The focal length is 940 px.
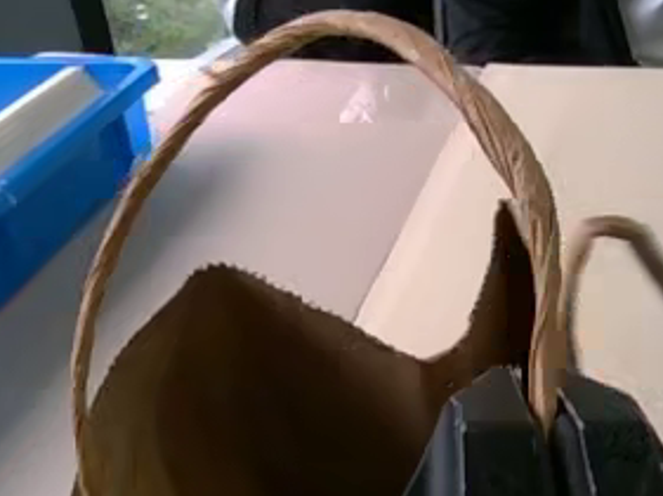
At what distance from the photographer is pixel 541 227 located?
0.090m

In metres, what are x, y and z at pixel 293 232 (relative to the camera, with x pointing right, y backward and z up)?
(-0.019, -0.490, 0.006)

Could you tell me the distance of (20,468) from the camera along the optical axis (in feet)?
1.185

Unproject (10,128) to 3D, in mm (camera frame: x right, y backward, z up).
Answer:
(-156, -493, 57)

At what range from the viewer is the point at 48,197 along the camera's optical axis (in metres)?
0.491

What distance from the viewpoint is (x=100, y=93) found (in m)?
0.543

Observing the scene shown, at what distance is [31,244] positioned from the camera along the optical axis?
48.1 cm

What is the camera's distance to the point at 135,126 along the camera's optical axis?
1.858 feet

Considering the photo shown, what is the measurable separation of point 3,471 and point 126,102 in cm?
24.2

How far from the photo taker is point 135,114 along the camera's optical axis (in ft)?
1.848

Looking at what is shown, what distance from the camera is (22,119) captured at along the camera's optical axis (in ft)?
1.645

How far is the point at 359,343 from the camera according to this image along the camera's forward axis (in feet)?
0.500

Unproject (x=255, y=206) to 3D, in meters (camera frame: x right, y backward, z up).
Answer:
(-0.040, -0.523, 0.021)
